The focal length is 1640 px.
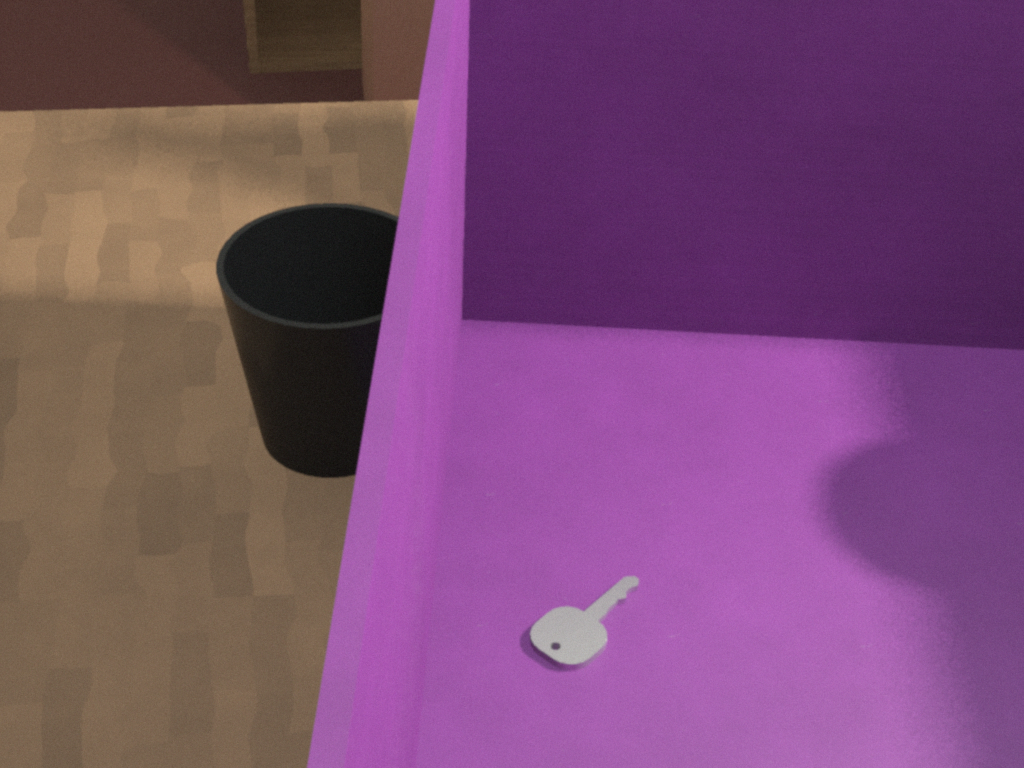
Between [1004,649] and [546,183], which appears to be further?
[546,183]

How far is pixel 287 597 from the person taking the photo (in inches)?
25.43

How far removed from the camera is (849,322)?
0.779 metres

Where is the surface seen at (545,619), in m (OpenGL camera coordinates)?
(0.013, -0.091, -0.632)

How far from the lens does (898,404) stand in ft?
2.458

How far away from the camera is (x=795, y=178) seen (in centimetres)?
73.0

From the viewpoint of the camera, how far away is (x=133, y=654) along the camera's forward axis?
62.0cm

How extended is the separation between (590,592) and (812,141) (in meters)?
0.225

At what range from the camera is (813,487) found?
703 mm

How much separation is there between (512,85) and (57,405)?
247mm

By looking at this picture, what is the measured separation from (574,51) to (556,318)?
141mm

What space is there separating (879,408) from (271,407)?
27.6 centimetres

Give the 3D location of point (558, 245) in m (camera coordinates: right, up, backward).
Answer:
(0.022, 0.064, -0.758)

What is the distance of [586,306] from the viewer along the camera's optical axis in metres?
0.779

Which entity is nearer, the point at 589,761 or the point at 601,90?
the point at 589,761

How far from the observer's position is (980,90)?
70.0 cm

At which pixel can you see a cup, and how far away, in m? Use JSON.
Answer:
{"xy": [309, 360], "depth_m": 0.648}

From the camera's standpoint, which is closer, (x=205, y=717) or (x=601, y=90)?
(x=205, y=717)
